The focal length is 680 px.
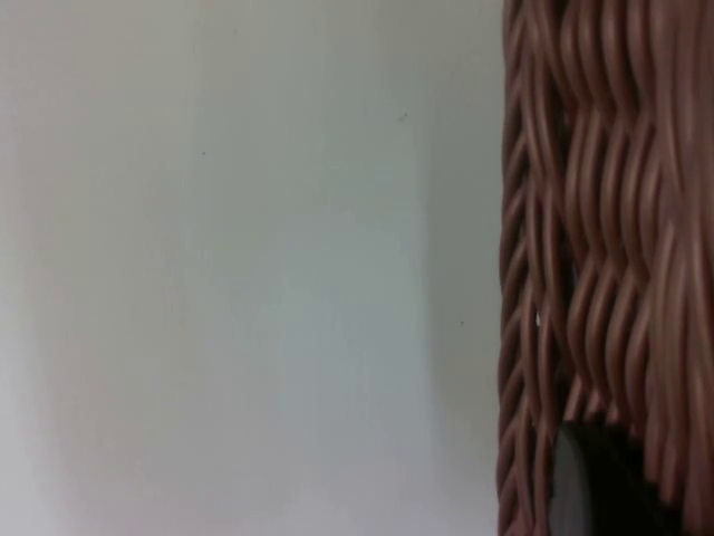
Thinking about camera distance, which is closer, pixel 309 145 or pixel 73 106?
pixel 73 106

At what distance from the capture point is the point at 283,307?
255 mm

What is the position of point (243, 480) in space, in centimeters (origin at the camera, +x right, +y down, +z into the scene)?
(-4.4, 7.6, 25.9)

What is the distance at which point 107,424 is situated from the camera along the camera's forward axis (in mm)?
232

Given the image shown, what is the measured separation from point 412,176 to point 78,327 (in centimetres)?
13.4

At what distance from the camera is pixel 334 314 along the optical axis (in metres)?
0.265

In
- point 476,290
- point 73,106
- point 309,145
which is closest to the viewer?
point 73,106

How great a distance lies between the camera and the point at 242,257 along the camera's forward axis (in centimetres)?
24.4

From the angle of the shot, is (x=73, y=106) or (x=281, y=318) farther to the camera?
(x=281, y=318)

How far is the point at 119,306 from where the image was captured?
0.747 feet

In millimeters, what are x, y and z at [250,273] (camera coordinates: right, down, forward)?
(-40, -3, 247)

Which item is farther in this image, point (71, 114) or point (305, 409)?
point (305, 409)

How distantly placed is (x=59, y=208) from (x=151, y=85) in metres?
0.048

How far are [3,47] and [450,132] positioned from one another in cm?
16.0

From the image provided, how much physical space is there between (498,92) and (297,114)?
9.1 centimetres

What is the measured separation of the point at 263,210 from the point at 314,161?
0.086 ft

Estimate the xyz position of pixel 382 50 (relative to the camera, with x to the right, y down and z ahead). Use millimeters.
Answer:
(8, -86, 257)

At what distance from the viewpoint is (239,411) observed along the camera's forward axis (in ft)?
0.832

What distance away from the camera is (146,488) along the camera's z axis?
24.2 centimetres

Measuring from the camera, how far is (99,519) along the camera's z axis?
236mm

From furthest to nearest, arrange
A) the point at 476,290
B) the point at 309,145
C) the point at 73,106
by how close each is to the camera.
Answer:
the point at 476,290 → the point at 309,145 → the point at 73,106

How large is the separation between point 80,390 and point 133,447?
28 mm

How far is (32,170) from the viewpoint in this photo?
209 mm
